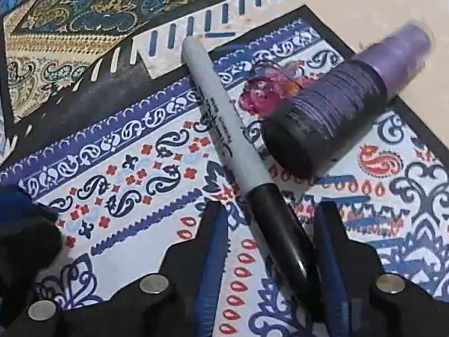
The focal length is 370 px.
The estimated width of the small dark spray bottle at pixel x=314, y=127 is 2.5 cm.
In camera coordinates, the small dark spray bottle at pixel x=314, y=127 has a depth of 12.6 cm.
